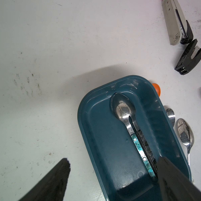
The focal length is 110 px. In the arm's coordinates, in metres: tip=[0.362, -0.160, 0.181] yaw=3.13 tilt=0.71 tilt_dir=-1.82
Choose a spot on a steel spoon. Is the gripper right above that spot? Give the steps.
Steel spoon: at (122, 110)
Spot straight below the gripper: (101, 139)
Offset right in the image ≈ 0.047 m
Offset up in the image ≈ 0.062 m
Image right, in the arm's axes = (cos(yaw), sin(yaw)) = (cos(3.13), sin(3.13)) = (-1.000, 0.012)
Image up, in the arm's axes = (-sin(yaw), cos(yaw)) = (-0.012, -1.000)
Move = offset right * image right + offset up * image up = 0.047 * (-1.000, 0.012) + 0.062 * (-0.012, -1.000) = (-0.048, -0.061) m
New position = tip + move = (0.362, -0.160) + (-0.048, -0.061) = (0.314, -0.221) m
Length of the move = sqrt((-0.048)^2 + (-0.061)^2) = 0.078 m
Lined up (within 0.02 m)? 0.078 >= 0.02, so no
